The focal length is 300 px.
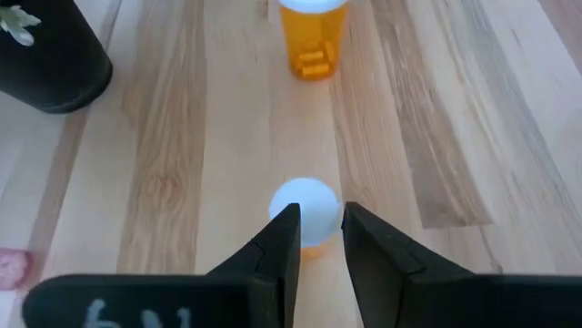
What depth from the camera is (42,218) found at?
185 mm

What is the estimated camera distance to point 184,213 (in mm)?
180

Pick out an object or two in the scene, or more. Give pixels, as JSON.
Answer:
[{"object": "white cap", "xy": [305, 209]}]

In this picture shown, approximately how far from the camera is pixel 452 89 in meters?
0.205

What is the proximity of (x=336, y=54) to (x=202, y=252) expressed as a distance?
155mm

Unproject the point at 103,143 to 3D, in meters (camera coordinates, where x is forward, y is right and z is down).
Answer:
(0.205, -0.136, -0.016)

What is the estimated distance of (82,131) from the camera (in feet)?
0.692

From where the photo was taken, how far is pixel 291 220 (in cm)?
8.9

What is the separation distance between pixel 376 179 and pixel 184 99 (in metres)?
0.148

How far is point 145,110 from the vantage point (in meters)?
0.214

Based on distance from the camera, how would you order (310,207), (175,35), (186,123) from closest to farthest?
1. (310,207)
2. (186,123)
3. (175,35)

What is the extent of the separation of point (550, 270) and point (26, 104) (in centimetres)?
36.5

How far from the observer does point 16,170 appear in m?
0.200

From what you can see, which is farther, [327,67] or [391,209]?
[327,67]

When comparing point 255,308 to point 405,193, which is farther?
point 405,193

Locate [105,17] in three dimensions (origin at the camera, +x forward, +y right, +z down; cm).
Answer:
(26.1, -17.2, -13.3)

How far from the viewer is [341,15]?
0.567 feet

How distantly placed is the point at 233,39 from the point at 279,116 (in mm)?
86
